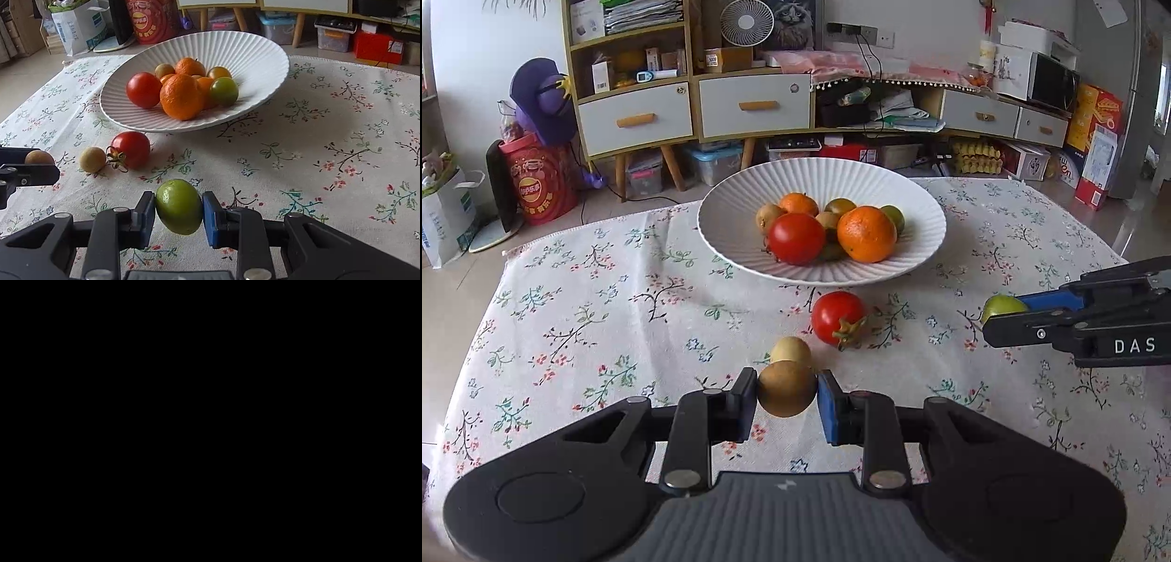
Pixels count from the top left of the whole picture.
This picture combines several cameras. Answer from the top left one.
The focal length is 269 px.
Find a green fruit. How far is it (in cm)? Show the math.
Location: (179, 207)
Edge pixels: (178, 179), (178, 234)
Apparent size = 234 - 179 = 55 px
Physical size ≈ 2.8 cm
Distance = focal length * physical size / apparent size = 269 * 2.8 / 55 = 13.7 cm
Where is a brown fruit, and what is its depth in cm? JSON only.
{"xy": [38, 157], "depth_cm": 20.9}
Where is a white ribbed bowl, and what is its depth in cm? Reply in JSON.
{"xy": [259, 60], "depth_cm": 28.9}
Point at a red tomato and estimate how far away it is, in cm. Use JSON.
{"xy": [132, 149], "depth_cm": 23.2}
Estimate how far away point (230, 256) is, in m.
0.167
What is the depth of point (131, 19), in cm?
135.8
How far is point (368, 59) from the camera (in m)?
0.891
